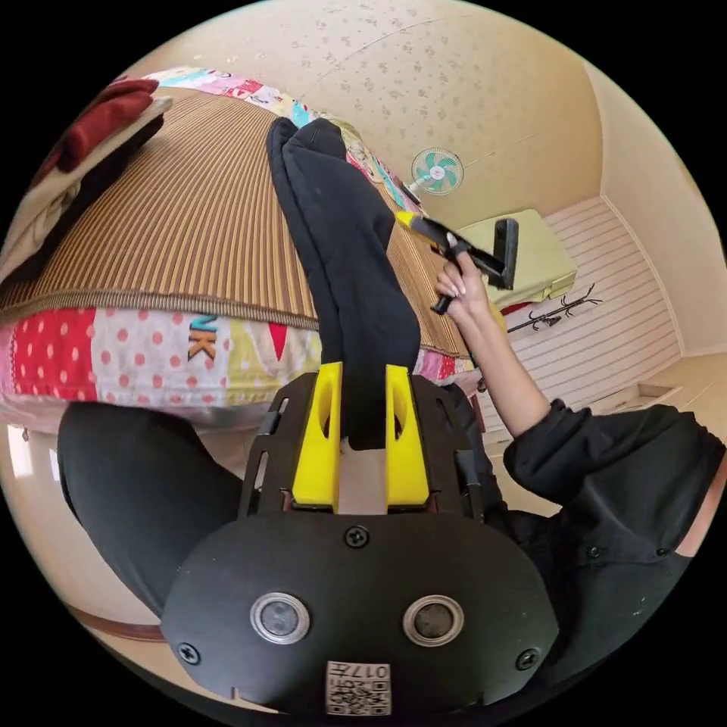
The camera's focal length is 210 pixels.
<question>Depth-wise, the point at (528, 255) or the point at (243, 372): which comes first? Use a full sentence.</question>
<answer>When the point at (528, 255) and the point at (243, 372) are compared by distance to the camera, the closer is the point at (243, 372).</answer>
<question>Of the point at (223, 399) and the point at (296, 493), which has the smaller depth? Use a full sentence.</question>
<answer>In the depth comparison of the point at (223, 399) and the point at (296, 493), the closer one is the point at (296, 493).</answer>
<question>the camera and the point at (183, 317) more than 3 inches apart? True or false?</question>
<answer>True</answer>
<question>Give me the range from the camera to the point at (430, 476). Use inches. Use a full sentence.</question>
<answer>The point at (430, 476) is at a depth of 2.6 inches.</answer>
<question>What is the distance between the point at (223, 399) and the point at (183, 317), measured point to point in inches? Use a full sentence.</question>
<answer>The vector from the point at (223, 399) to the point at (183, 317) has a length of 3.2 inches.</answer>
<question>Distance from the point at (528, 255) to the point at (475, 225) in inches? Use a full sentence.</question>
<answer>The segment joining the point at (475, 225) and the point at (528, 255) has a length of 25.6 inches.</answer>
